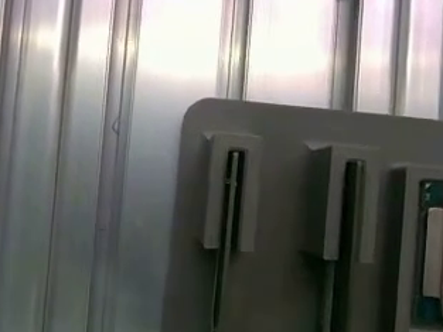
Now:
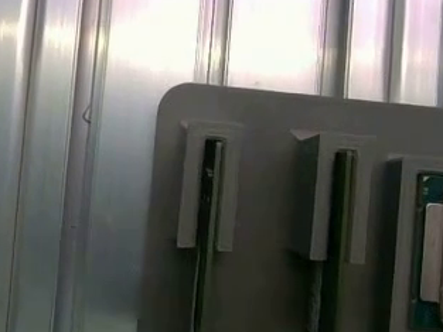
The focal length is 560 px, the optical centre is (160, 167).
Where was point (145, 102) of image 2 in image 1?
[170, 114]
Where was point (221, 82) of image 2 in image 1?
[240, 97]
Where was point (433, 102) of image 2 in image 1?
[435, 115]
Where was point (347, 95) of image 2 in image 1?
[356, 108]
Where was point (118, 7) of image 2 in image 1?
[145, 27]
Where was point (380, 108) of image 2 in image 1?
[386, 120]
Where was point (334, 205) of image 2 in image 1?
[346, 209]
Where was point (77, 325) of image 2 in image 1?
[108, 319]
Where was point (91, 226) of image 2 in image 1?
[121, 228]
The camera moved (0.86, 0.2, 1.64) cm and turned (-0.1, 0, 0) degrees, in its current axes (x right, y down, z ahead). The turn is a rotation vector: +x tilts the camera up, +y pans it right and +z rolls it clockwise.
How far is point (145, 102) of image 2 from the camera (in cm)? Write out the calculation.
Same point in image 1: (170, 114)
Lens distortion: small
Without the rotation = (170, 114) rotated by (0.1, 0, 0) degrees = (170, 113)
Parallax in x = 170 − 145 = 25 px
Pixels from centre = 170 − 160 = 10 px
Depth = (focal length × move right − pixels from centre × move ahead) ÷ parallax = (560 × 0.86 − 10 × 1.64) ÷ 25 = (481.6 − 16.4) ÷ 25 = 465.2 ÷ 25 = 18.6 cm
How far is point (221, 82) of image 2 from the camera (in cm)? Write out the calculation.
Same point in image 1: (240, 97)
Lens distortion: small
Without the rotation = (240, 97) rotated by (0.1, 0, 0) degrees = (240, 96)
Parallax in x = 240 − 221 = 19 px
Pixels from centre = 240 − 160 = 80 px
Depth = (focal length × move right − pixels from centre × move ahead) ÷ parallax = (560 × 0.86 − 80 × 1.64) ÷ 19 = (481.6 − 131.2) ÷ 19 = 350.4 ÷ 19 = 18.4 cm
